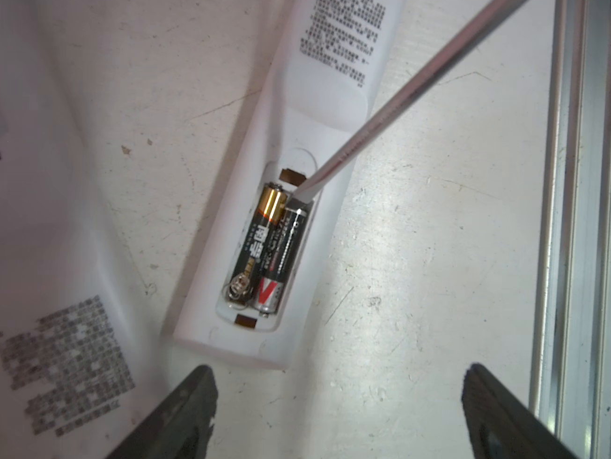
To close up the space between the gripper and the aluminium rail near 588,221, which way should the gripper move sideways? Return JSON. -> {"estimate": "right"}
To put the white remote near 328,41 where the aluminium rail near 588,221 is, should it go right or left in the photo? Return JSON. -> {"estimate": "right"}
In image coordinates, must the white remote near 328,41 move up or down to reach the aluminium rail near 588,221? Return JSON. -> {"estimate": "down"}
